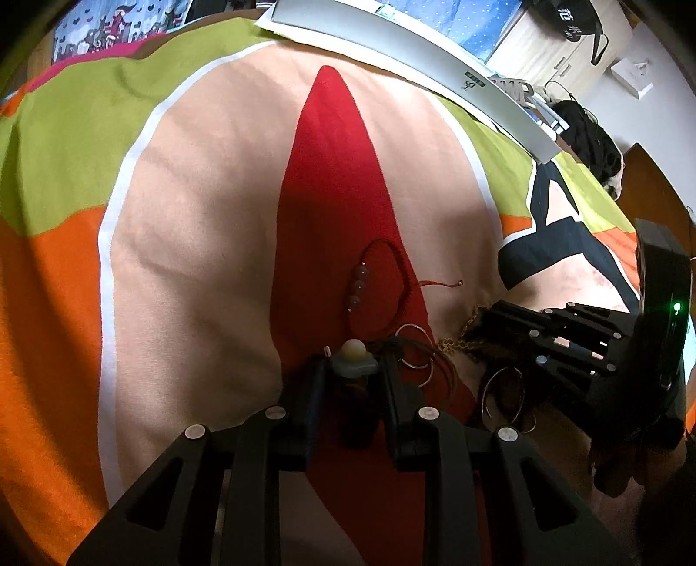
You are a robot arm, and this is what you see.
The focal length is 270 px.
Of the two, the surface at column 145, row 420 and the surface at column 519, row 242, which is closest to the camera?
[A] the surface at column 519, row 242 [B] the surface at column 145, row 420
[B] the surface at column 145, row 420
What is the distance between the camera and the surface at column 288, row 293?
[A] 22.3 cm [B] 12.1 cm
[B] 12.1 cm
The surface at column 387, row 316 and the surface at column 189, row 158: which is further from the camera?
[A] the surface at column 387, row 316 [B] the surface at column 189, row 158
[A] the surface at column 387, row 316
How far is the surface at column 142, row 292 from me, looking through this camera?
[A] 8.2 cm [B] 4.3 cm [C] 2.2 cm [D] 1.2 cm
[A] 8.2 cm
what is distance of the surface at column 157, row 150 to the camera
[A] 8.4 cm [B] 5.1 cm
[A] 8.4 cm
